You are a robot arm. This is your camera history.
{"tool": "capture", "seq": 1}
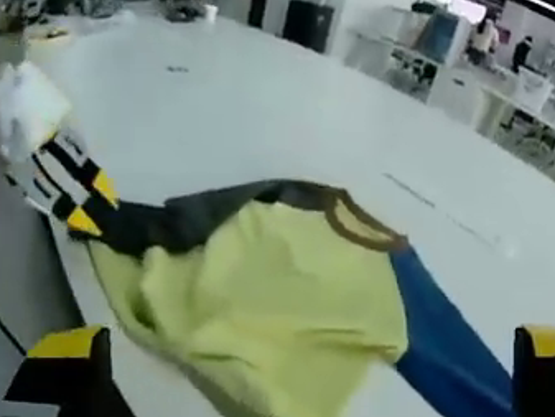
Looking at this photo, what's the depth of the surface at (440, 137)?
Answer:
about 0.891m
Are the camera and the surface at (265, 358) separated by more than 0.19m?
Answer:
yes
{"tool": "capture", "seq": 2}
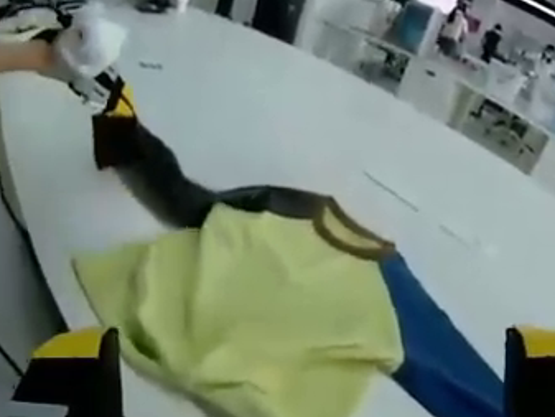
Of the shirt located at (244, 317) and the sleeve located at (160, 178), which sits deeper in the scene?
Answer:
the sleeve
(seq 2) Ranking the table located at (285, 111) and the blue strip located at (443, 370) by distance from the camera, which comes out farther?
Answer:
the table
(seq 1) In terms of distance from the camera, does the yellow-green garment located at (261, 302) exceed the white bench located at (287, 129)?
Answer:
no
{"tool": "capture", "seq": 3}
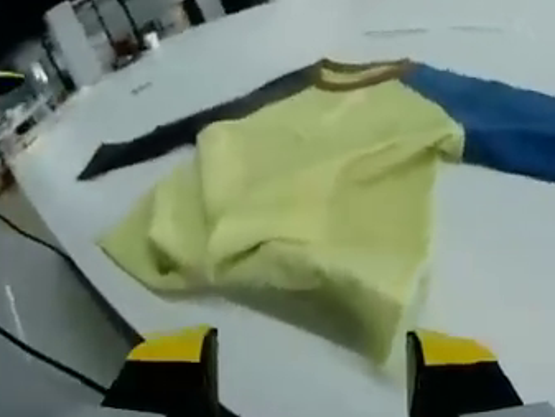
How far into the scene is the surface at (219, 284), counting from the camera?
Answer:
about 0.244m
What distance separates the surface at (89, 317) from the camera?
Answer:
about 0.291m
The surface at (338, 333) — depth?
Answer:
about 0.188m
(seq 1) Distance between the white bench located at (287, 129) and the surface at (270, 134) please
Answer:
about 0.050m
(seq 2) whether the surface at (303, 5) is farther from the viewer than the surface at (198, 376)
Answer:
yes
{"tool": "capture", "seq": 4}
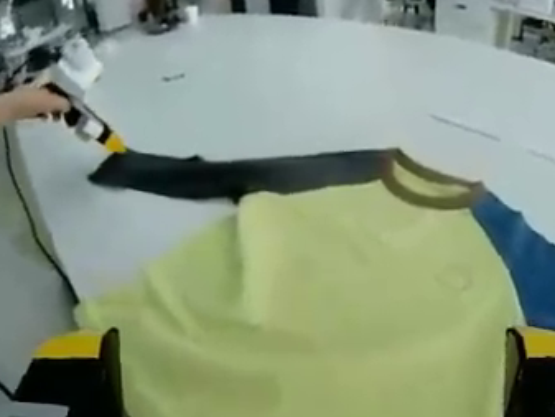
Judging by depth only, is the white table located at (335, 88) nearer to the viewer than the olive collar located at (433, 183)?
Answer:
no
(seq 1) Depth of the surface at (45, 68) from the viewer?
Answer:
about 0.799m
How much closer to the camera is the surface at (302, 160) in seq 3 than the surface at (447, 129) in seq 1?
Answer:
0.637m
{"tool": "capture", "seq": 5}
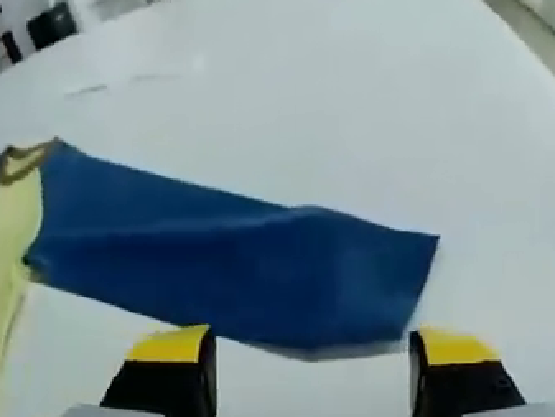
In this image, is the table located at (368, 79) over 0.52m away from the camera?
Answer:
no
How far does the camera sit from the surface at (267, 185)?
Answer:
about 0.248m
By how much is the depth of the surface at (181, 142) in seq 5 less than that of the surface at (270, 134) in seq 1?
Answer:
0.383m
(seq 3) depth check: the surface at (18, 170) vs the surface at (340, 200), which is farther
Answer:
the surface at (18, 170)
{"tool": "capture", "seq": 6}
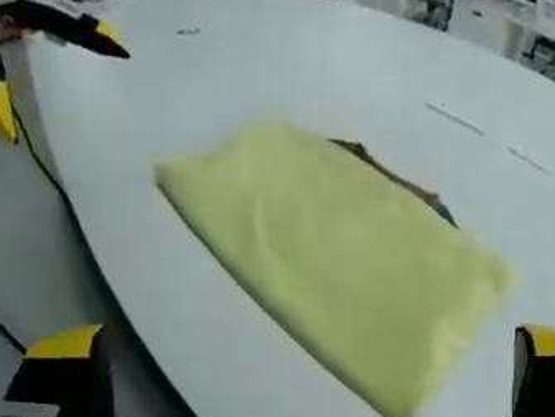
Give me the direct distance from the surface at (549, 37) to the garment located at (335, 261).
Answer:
about 2.342m
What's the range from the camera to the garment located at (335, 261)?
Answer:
about 0.318m
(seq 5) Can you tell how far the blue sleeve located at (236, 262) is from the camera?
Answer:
about 0.208m
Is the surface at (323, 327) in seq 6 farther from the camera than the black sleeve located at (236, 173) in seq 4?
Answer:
no
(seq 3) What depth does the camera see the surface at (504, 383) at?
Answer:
about 0.069m
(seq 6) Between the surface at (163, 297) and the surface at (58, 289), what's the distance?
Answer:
about 0.119m
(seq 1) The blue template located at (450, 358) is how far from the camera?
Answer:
about 0.333m
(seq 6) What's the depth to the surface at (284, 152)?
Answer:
about 0.435m
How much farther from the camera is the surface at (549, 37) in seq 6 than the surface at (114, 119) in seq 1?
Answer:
0.890m
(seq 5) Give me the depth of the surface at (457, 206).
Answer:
about 0.193m
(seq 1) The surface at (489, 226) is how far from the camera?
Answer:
about 0.573m
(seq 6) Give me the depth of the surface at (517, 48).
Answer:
about 2.199m
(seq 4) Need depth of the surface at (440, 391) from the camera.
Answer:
about 0.217m
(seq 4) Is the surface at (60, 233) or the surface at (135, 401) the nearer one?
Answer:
the surface at (135, 401)
